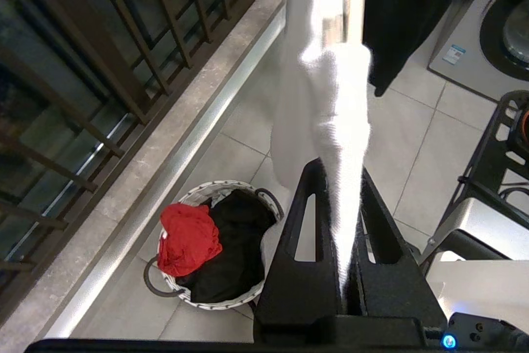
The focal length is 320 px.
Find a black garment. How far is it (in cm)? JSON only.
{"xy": [236, 244], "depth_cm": 93.7}
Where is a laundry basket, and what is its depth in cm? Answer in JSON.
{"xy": [226, 300], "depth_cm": 90.4}
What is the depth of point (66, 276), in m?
0.94
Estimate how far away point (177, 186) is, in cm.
124.5
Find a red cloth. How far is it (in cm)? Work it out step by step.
Position in the image: (186, 238)
Edge pixels: (189, 274), (192, 206)
Apparent size = √((192 - 189)² + (274 - 206)²) = 68 px
True size ≈ 19.2 cm
Distance from the camera = focal length · true size / apparent size = 320 · 19.2 / 68 = 90.4 cm
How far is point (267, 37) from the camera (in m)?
1.37
